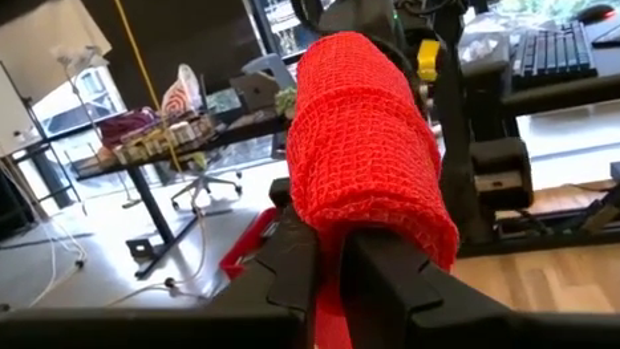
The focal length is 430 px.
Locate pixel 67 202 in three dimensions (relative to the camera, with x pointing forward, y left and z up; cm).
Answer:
(459.2, 271.4, -31.3)

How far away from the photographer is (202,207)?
362.4cm

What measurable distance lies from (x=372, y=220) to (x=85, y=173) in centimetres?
289.7

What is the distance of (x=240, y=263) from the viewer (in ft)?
7.570

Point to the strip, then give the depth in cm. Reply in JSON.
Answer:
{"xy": [363, 141], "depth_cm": 10.4}

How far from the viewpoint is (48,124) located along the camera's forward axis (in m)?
3.978

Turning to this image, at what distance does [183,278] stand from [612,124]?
273.9 cm

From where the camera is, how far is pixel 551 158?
243.7cm

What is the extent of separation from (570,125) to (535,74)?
208.5 cm

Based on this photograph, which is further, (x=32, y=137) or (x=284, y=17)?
(x=32, y=137)

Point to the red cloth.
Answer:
(332, 325)

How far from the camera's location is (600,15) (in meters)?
1.224

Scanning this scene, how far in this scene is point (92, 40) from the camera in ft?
11.502

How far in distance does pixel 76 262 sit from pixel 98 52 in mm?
1817

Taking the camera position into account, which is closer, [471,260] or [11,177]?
[471,260]

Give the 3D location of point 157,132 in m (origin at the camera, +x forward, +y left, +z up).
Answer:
(2.410, 0.885, 0.245)

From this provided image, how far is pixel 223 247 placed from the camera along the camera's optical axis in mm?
2951

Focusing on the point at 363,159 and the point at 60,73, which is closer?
the point at 363,159

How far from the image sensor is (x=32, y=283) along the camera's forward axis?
134.99 inches
